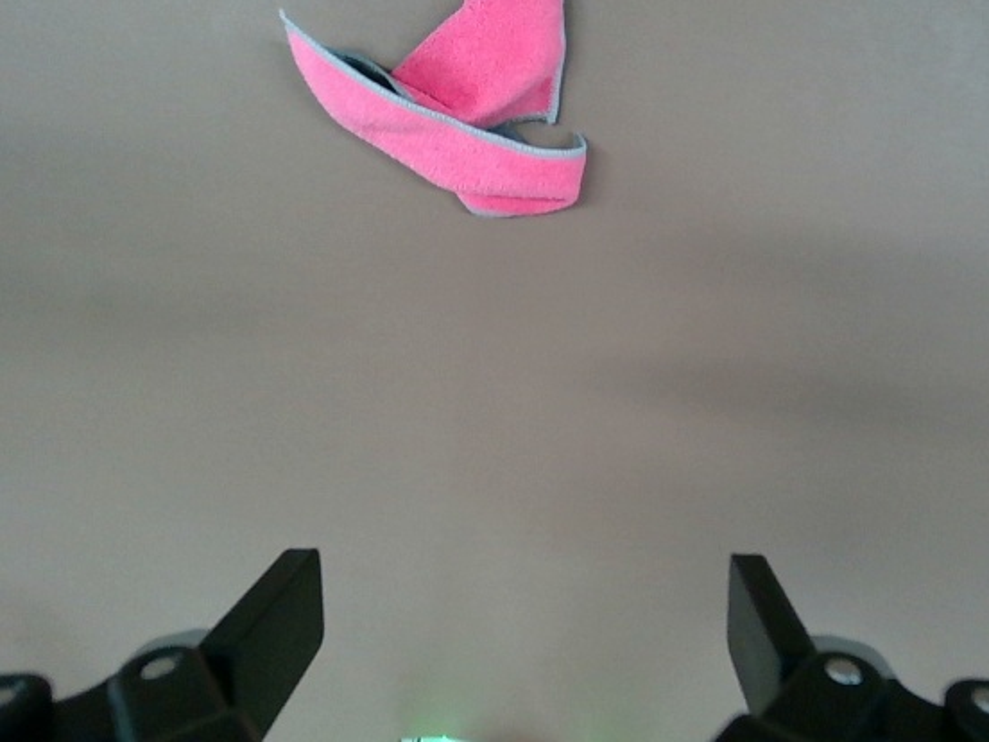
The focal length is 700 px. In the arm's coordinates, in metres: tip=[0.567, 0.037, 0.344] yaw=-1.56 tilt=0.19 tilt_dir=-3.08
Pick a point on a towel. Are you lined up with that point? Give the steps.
Towel: at (463, 113)
Going straight down, the gripper lands at: (552, 252)
Offset right in the picture ≈ -0.054 m
Offset up in the picture ≈ 0.096 m
Picture right, in the arm's axes = (cos(yaw), sin(yaw)) = (cos(-1.56), sin(-1.56)) = (0.011, -1.000)
Picture up, in the arm's axes = (-sin(yaw), cos(yaw)) = (1.000, 0.011)
Move = offset right × picture right + offset up × picture up = -0.054 × (0.011, -1.000) + 0.096 × (1.000, 0.011) = (0.095, 0.055) m
Target = tip + move = (0.567, 0.037) + (0.095, 0.055) = (0.662, 0.092) m
Length of the move = √(0.095² + 0.055²) = 0.110 m
Lined up (within 0.02 m)? 0.110 ≥ 0.02, so no
